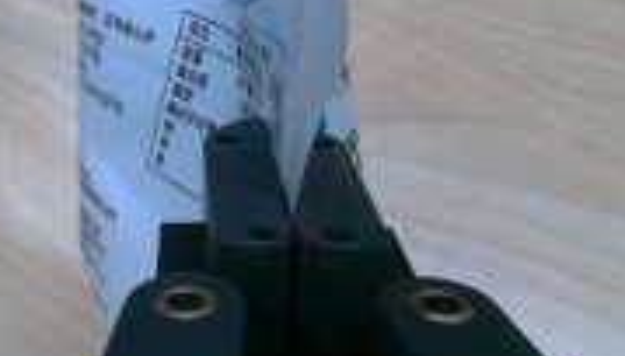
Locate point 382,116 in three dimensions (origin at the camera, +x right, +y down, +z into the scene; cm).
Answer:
(2.2, -2.0, 25.2)

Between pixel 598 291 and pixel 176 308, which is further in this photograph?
pixel 598 291

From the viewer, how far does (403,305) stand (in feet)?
0.243

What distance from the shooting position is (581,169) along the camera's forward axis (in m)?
0.249

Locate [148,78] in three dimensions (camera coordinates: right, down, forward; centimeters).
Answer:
(-2.8, -1.7, 12.5)

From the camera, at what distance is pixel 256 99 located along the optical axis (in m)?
0.123

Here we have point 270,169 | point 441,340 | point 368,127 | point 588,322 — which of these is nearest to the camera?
point 441,340

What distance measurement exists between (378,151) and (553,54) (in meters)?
0.074

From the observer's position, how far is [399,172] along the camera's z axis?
0.795ft

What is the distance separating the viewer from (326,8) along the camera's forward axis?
0.304ft

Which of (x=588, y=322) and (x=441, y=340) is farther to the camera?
(x=588, y=322)

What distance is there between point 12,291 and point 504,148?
0.517 feet

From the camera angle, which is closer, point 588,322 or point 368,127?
point 588,322

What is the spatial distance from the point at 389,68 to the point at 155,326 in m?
0.204

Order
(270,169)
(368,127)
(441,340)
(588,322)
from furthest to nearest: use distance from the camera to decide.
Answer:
(368,127), (588,322), (270,169), (441,340)

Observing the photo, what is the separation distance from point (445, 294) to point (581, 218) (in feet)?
0.582

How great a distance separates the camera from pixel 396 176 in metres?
0.242

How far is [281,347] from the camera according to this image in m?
0.081

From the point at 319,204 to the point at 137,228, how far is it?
2.40 inches

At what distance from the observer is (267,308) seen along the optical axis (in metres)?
0.080

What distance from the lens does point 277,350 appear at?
81 mm

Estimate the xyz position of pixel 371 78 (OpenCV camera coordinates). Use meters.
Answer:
(0.019, -0.033, 0.259)
